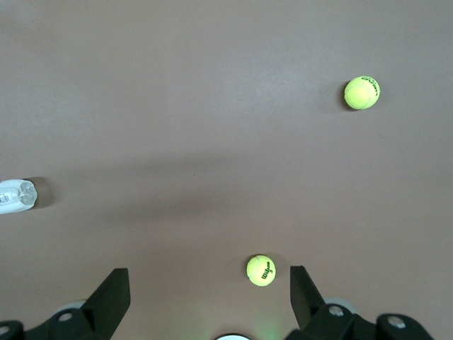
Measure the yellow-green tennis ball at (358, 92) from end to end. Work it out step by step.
Real size: about 6.5 cm
Edge pixels: (345, 92), (379, 92)
Apparent size = 379 - 345 = 34 px
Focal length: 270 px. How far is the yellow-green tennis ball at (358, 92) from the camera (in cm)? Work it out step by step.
Distance from the camera = focal length * real size / apparent size = 270 * 6.5 / 34 = 51.6 cm
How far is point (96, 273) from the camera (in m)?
0.698
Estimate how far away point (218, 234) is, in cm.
67.3
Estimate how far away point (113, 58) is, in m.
0.591
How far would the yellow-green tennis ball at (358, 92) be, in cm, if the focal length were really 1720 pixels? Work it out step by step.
Distance from the camera = focal length * real size / apparent size = 1720 * 6.5 / 34 = 328.8 cm
